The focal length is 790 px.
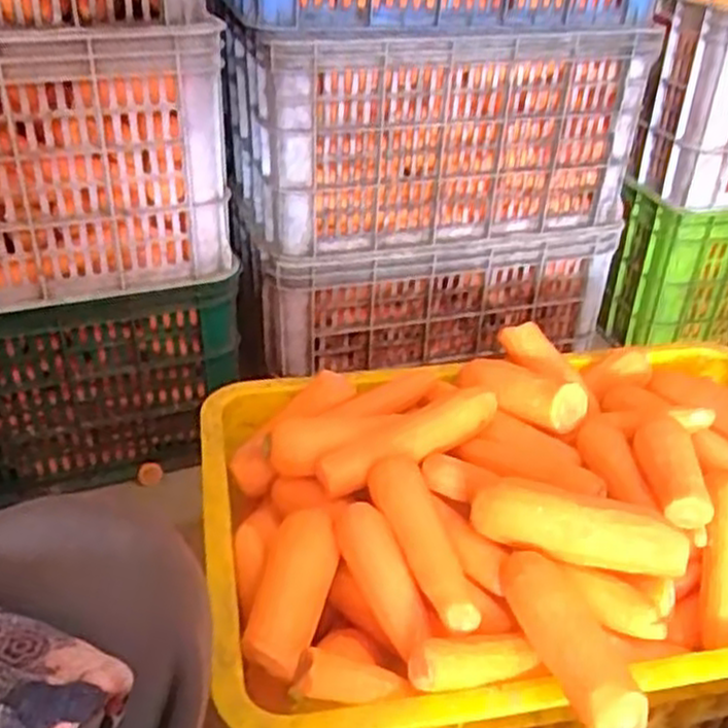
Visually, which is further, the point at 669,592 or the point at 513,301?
the point at 513,301

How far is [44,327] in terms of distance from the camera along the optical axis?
871mm

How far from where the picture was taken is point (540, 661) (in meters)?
0.467

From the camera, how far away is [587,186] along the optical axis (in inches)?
39.96

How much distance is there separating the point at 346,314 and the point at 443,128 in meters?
0.251

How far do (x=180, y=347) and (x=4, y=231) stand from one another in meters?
0.237

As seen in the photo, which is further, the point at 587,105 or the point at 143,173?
the point at 587,105

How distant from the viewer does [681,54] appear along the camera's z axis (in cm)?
105.8

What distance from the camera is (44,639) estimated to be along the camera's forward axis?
279 millimetres

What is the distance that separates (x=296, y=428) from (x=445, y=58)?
0.487m

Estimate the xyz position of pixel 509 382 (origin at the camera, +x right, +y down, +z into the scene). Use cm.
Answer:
(11.9, 1.5, 64.8)

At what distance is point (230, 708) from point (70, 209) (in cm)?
54.8

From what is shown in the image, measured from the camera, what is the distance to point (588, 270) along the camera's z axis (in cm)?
105.3

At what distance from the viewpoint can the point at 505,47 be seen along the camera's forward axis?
2.869 ft

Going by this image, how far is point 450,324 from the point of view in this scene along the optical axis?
1059 mm

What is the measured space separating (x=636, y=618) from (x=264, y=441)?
29.2cm

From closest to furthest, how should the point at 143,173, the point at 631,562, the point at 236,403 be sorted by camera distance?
the point at 631,562, the point at 236,403, the point at 143,173

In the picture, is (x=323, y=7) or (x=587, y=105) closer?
(x=323, y=7)

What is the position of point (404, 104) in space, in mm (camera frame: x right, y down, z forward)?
(44, -285, 882)

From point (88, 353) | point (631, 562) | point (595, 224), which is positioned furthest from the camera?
point (595, 224)

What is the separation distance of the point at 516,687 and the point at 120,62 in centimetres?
62.3

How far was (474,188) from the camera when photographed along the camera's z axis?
97.8cm

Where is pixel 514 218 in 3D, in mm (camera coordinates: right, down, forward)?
(191, -184, 1014)
